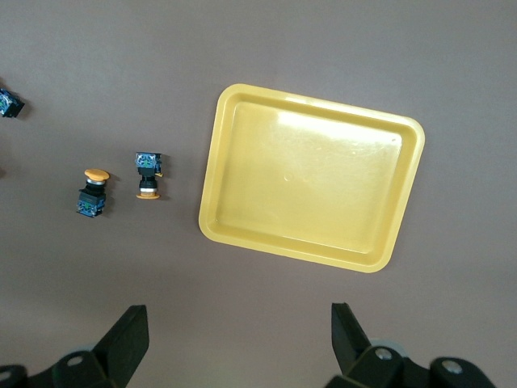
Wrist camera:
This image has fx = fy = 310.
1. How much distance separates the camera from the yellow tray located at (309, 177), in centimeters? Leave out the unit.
53.5
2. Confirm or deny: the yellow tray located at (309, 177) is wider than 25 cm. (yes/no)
yes
